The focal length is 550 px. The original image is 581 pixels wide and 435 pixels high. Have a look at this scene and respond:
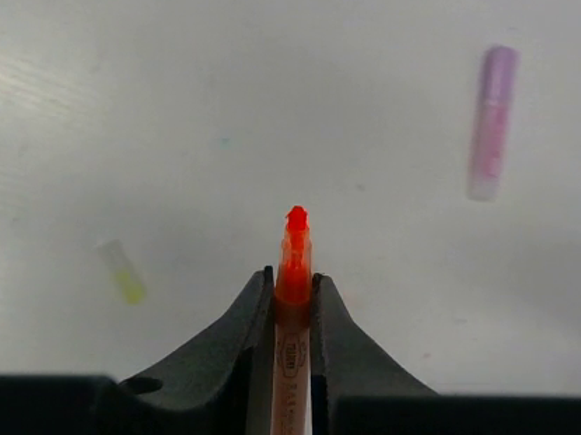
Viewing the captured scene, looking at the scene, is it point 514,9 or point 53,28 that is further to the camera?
point 514,9

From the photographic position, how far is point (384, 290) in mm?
409

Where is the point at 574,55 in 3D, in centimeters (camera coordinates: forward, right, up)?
(45.5, 24.3, 13.9)

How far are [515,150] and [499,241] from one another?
0.076 metres

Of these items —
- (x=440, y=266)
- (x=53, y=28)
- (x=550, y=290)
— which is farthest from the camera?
(x=550, y=290)

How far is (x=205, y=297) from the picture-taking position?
0.359 metres

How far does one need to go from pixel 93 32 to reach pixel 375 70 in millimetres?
186

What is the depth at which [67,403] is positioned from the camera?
0.116 feet

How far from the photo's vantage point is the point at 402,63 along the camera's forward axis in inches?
15.50

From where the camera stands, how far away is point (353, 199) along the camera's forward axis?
39.1 cm

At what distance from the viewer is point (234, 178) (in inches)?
14.06

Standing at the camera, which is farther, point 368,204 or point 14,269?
point 368,204

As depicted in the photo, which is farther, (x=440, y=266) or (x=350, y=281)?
(x=440, y=266)

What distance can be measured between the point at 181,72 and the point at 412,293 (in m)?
0.232

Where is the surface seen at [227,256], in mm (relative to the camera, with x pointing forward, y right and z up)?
(361, -41, -26)

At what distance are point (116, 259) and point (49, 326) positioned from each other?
0.176 feet

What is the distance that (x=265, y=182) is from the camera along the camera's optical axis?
1.198 ft

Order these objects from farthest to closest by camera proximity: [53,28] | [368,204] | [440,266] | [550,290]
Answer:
[550,290] → [440,266] → [368,204] → [53,28]

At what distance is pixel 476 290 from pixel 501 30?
209 mm

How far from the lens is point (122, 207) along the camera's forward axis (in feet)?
1.095

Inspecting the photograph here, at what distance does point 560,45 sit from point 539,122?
68 mm

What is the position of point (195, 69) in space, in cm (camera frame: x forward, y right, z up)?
(34.0, -5.8, 9.1)

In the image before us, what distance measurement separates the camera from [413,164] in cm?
40.6
